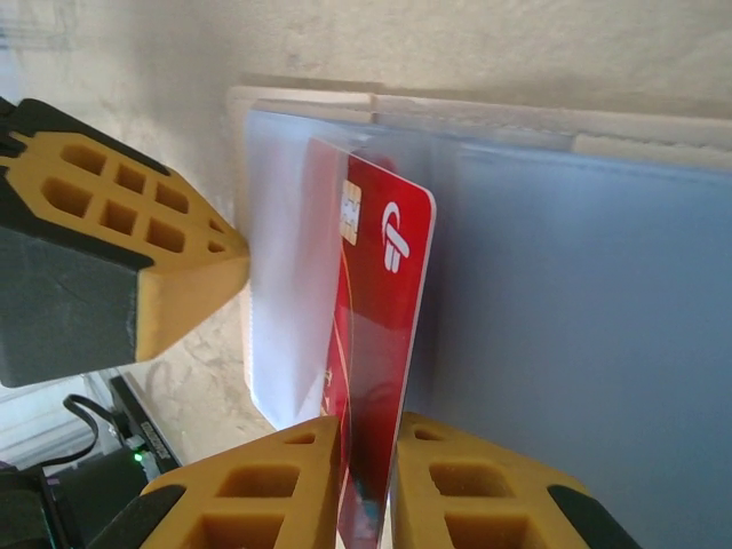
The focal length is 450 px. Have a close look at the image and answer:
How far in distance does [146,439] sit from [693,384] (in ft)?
1.260

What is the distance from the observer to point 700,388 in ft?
0.213

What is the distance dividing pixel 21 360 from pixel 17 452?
2.145 ft

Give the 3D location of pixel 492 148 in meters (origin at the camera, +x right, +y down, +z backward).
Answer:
(0.023, -0.022, -0.079)

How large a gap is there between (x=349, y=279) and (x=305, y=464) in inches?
1.35

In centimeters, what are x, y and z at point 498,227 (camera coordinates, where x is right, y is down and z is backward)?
(2.5, -0.8, -8.3)

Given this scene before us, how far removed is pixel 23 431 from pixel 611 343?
74.5cm

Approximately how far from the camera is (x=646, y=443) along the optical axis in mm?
73

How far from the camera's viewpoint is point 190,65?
0.154 m

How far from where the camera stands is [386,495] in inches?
3.21

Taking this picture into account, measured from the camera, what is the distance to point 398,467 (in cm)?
7.1

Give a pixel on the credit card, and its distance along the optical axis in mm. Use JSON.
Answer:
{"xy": [379, 297], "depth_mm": 78}

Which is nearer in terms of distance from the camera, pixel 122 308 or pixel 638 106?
pixel 638 106

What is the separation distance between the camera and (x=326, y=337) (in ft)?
0.420

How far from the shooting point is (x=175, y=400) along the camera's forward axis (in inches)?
11.37

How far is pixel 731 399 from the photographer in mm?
63

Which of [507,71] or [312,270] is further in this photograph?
[312,270]
